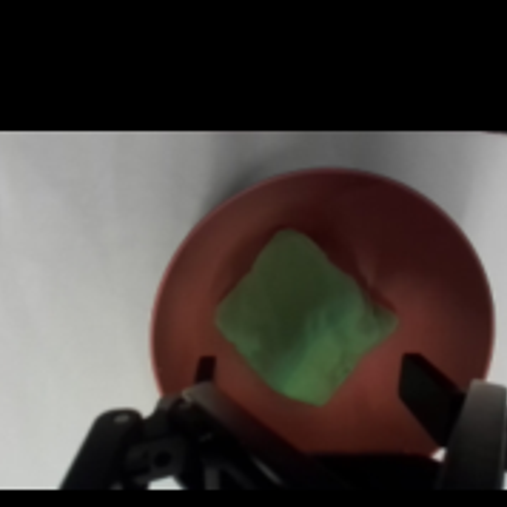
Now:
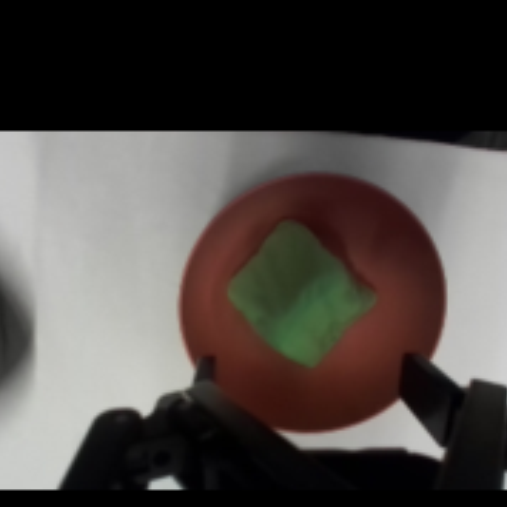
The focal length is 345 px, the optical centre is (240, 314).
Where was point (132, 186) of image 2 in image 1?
[95, 194]
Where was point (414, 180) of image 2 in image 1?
[439, 177]
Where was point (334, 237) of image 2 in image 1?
[343, 249]
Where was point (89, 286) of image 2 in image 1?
[48, 315]
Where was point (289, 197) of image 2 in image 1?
[287, 202]
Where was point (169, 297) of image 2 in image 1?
[145, 326]
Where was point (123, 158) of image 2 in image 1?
[83, 159]
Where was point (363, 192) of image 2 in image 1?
[381, 191]
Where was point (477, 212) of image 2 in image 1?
out of view
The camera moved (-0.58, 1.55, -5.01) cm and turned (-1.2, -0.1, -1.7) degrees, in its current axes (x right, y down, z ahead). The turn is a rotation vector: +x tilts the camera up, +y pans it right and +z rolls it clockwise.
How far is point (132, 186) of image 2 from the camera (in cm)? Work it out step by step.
Match in image 1: (95, 194)
Lens distortion: small
Corrected for the turn = (95, 194) rotated by (1.2, 0.1, 1.7) degrees = (98, 182)
Shift in x = 98 - 132 = -34 px
Pixels from centre = 98 - 240 = -142 px
Depth = (focal length × move right - pixels from centre × move ahead) / shift = (345 × (-0.58) - (-142) × (-5.01)) / (-34) = (-200.1 - 711.42) / (-34) = -911.52 / (-34) = 26.8 cm
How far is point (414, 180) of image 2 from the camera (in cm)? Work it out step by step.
Match in image 1: (439, 177)
Lens distortion: small
Corrected for the turn = (439, 177) rotated by (1.2, 0.1, 1.7) degrees = (446, 174)
Shift in x = 446 - 414 = 32 px
Pixels from centre = 446 - 240 = 206 px
Depth = (focal length × move right - pixels from centre × move ahead) / shift = (345 × (-0.58) - 206 × (-5.01)) / 32 = (-200.1 - (-1032.06)) / 32 = 831.96 / 32 = 26.0 cm
